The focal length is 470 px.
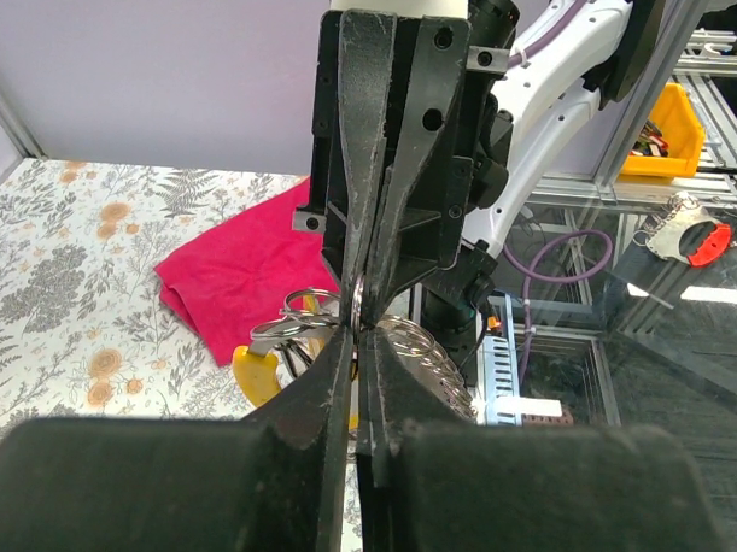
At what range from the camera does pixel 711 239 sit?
0.696 metres

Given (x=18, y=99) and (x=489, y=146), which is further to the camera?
(x=18, y=99)

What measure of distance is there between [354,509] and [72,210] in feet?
2.085

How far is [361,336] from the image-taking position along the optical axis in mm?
131

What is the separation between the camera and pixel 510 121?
0.342 metres

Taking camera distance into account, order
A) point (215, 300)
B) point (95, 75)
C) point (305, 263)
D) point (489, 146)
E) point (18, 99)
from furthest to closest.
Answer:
point (18, 99) > point (95, 75) > point (305, 263) > point (215, 300) > point (489, 146)

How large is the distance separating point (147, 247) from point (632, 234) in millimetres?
728

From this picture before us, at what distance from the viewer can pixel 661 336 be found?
594 millimetres

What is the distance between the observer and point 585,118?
1.543 ft

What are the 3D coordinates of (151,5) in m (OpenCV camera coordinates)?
(-0.305, -0.380, 0.651)

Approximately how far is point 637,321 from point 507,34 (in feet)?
1.584

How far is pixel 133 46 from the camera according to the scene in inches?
27.53

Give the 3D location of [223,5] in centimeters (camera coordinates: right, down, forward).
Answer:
(-20.0, -37.4, 64.2)

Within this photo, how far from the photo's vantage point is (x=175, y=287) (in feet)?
1.947

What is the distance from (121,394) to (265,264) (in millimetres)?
239

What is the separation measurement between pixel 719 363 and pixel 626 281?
0.482ft

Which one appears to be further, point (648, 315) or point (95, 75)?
point (95, 75)

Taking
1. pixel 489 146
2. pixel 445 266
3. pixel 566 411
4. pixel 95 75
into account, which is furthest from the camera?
pixel 95 75

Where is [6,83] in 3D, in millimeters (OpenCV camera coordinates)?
(-603, -320, 770)

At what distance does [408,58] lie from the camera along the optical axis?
179mm

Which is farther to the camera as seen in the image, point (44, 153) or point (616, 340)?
point (44, 153)

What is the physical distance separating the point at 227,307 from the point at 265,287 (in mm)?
58

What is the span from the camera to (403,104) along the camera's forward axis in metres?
0.177
